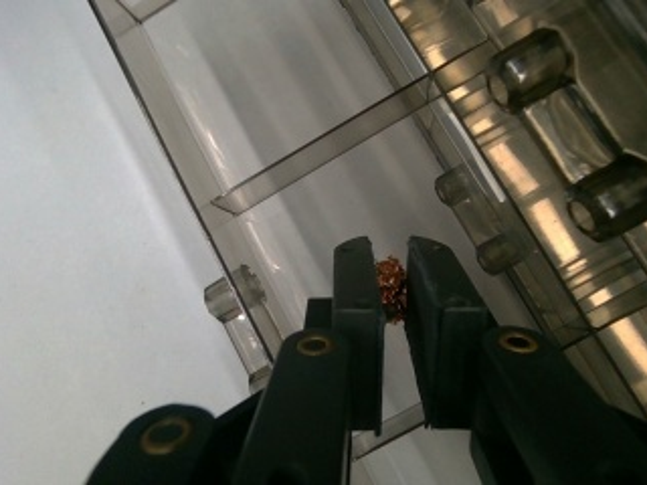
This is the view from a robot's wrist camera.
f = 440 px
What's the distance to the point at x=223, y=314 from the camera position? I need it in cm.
about 11.1 centimetres
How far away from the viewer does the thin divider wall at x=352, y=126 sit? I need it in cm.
about 16.4 centimetres
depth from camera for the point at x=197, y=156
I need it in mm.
about 171 millimetres
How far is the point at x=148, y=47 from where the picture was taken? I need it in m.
about 0.180 metres
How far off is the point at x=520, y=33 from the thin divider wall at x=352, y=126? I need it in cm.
about 9.1 centimetres
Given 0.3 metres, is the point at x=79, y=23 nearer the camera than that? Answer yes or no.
yes
